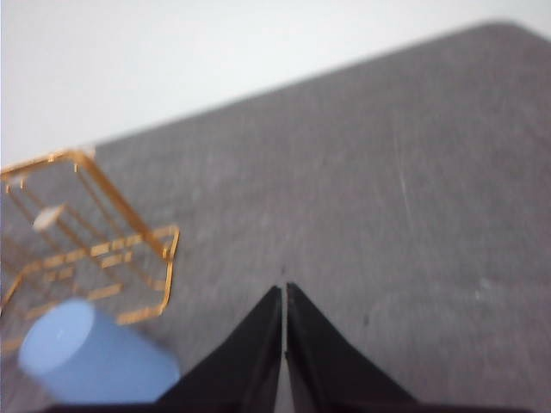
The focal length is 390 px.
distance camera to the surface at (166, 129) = 74.1cm
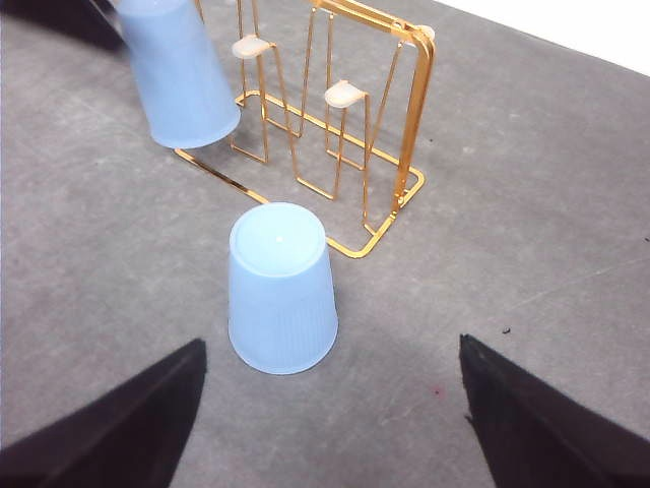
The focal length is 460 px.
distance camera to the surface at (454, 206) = 43.9cm
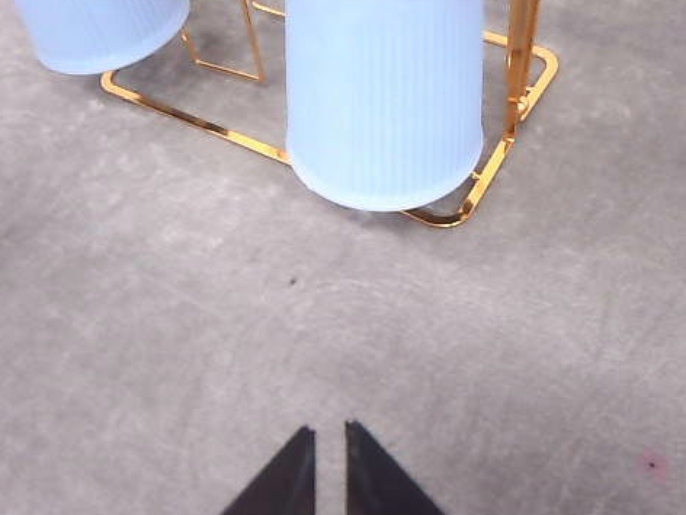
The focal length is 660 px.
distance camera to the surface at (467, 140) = 25.7cm
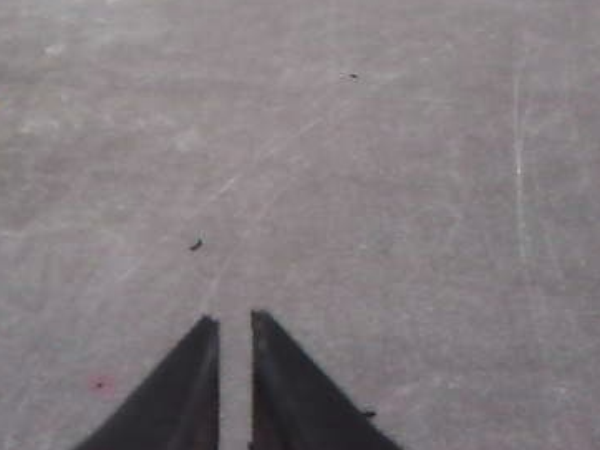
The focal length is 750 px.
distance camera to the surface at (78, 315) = 27.9cm
